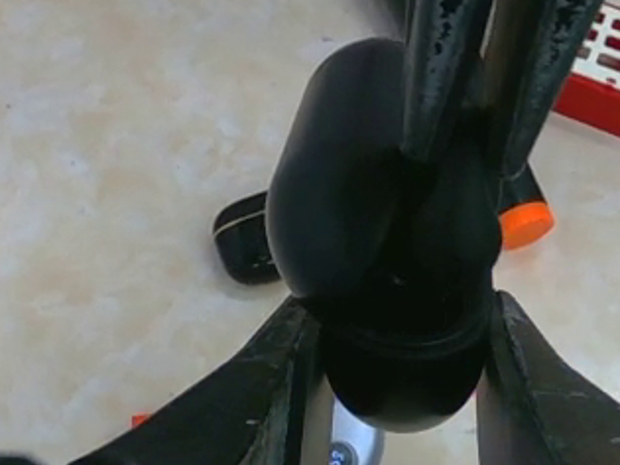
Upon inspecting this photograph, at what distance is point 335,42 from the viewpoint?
499 mm

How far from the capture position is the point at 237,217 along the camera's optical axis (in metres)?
0.42

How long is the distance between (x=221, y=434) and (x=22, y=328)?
360 mm

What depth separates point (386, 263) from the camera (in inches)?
4.25

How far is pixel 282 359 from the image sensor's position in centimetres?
10.7

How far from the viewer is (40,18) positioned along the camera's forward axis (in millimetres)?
514

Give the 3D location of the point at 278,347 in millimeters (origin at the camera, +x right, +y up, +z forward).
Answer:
(-4, -15, 112)

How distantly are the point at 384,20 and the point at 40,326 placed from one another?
25.8 centimetres

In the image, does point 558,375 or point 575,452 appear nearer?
point 575,452

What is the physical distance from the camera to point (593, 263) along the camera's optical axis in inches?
16.78

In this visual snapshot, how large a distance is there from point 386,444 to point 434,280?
0.29 meters

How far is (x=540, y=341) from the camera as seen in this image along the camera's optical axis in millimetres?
111

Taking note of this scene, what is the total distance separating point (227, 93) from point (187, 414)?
1.330 ft

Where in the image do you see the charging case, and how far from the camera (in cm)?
(247,243), 41.4 cm

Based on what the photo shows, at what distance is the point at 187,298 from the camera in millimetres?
425

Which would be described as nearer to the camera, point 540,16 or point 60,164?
point 540,16

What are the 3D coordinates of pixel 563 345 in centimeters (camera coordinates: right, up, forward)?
(12.4, -5.5, 40.6)

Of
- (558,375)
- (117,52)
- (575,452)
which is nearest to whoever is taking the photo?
(575,452)
